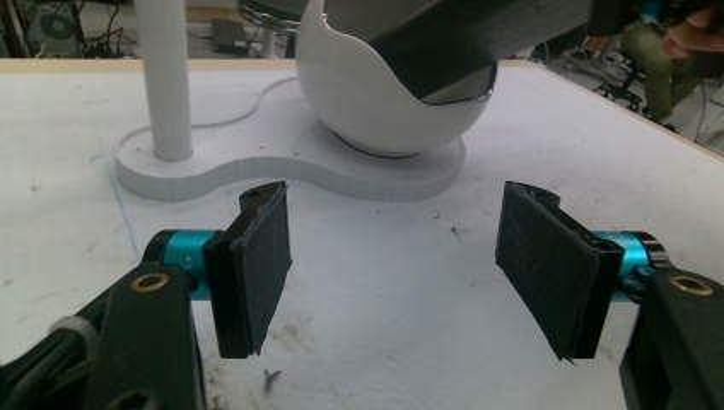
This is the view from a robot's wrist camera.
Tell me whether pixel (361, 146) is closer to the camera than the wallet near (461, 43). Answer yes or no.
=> No
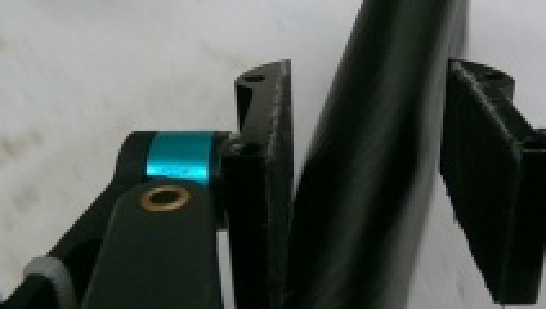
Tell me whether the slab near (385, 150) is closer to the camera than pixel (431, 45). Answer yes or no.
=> Yes
